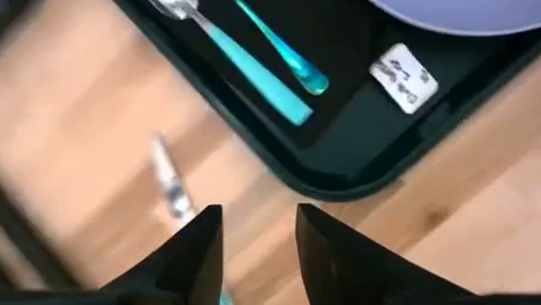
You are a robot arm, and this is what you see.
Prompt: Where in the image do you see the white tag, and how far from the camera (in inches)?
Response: (403, 75), 12.4 inches

